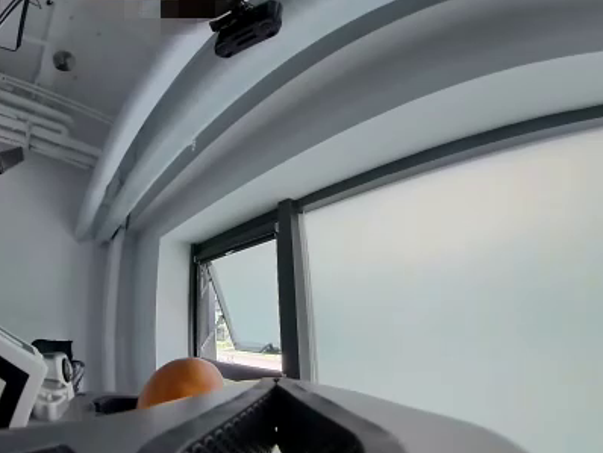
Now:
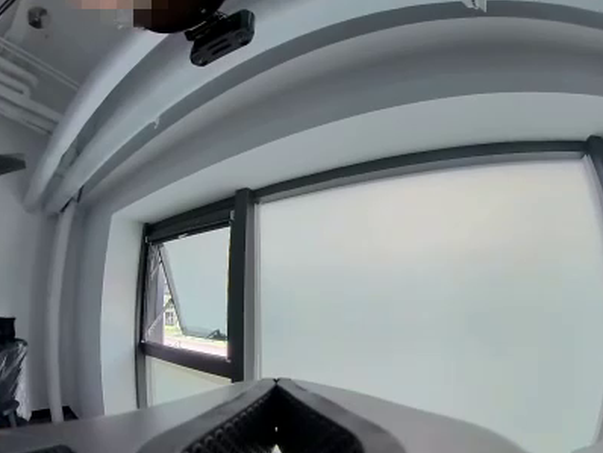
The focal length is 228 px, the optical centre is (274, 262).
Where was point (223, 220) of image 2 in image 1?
[268, 233]
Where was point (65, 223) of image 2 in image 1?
[116, 250]
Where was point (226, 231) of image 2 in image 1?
[272, 243]
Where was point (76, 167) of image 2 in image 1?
[121, 196]
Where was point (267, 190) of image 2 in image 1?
[309, 198]
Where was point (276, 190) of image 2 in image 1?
[318, 197]
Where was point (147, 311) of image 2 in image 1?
[200, 328]
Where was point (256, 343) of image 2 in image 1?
[311, 355]
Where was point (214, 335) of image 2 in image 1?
[267, 349]
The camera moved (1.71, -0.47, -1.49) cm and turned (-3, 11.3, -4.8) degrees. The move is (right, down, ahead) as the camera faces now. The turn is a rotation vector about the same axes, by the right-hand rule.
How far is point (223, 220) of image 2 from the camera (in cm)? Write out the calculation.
Match in image 1: (268, 233)
Lens distortion: small
With the camera's turn undone = (268, 233) rotated by (3, -11.3, 4.8) degrees = (225, 218)
Shift in x = 225 - 223 = 2 px, too small to triangulate
Estimated depth ~ 118.4 cm
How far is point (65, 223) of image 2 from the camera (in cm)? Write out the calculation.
Match in image 1: (116, 250)
Lens distortion: too large to triangulate
Estimated depth ~ 147.6 cm
